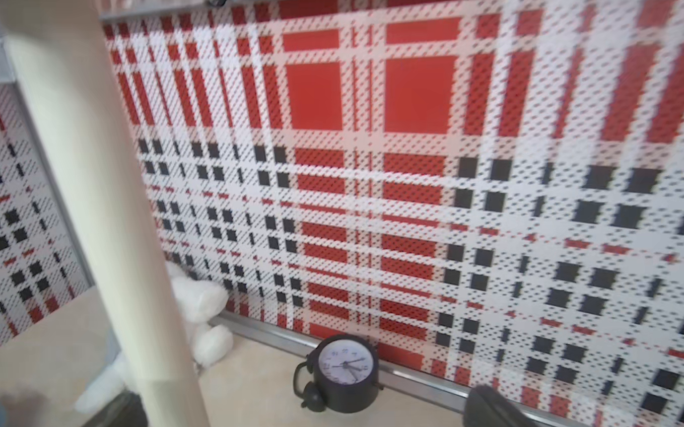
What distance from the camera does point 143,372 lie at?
3.63 inches

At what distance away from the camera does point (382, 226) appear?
1.453 feet

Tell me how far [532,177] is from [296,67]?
27.0 cm

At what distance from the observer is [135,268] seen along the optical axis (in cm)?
8.2

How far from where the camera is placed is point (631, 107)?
0.314 m

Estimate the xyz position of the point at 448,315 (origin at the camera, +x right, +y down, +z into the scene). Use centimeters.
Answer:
(13.8, 12.8, 46.8)

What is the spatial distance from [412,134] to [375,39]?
0.322 feet

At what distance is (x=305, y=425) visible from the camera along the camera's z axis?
1.317 feet

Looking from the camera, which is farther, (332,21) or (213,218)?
(213,218)

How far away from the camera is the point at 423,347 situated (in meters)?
0.504

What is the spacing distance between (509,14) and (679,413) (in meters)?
0.429

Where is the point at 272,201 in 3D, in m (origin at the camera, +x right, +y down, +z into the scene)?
(-0.102, -0.016, 0.483)

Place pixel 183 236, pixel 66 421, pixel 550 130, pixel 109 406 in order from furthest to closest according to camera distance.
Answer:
pixel 183 236, pixel 66 421, pixel 550 130, pixel 109 406

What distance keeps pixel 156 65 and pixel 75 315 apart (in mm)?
448

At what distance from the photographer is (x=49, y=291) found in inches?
23.75

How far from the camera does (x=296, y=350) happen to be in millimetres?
508

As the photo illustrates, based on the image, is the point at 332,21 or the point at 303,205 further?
the point at 303,205

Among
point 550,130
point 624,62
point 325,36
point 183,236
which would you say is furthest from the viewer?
point 183,236

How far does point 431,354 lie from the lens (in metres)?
0.500

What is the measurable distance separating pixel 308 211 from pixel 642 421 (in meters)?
0.447

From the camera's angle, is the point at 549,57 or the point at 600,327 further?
the point at 600,327

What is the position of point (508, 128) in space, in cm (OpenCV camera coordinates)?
(15.6, -7.5, 35.0)

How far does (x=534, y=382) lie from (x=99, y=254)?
0.524 meters
